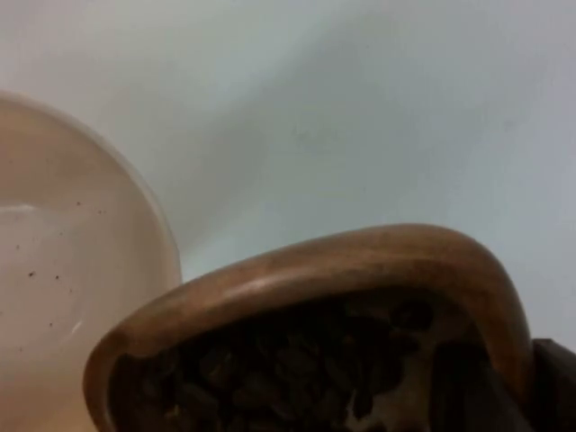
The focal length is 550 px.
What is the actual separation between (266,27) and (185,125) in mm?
82

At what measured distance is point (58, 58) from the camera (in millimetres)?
330

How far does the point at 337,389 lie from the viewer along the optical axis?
0.401ft

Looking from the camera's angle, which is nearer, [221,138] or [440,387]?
[440,387]

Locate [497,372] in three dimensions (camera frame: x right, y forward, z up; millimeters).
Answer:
(39, 101, -26)

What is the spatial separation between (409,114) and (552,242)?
0.136m

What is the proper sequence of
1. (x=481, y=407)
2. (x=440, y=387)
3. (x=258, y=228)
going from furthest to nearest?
(x=258, y=228) > (x=440, y=387) > (x=481, y=407)

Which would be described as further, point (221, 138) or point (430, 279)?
point (221, 138)

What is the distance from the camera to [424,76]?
37.2cm

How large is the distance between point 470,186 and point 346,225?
3.63 inches

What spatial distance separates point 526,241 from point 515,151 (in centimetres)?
6.3

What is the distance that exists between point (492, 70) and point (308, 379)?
32.7cm

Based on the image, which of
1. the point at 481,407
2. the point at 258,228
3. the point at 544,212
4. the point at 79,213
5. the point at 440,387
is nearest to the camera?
the point at 481,407

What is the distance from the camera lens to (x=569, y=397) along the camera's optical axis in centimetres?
10.0

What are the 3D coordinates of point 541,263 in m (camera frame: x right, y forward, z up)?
(0.178, 0.387, -0.022)

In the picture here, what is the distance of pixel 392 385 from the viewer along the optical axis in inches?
4.79

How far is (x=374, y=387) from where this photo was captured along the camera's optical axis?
122mm

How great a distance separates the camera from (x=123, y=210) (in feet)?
1.086

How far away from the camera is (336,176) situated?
0.360 m

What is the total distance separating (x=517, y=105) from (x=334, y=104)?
13.2 centimetres

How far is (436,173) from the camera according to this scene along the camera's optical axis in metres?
0.373

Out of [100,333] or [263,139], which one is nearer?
[100,333]

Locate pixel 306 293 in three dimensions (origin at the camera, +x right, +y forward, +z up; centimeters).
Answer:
(0.4, 10.4, -1.2)
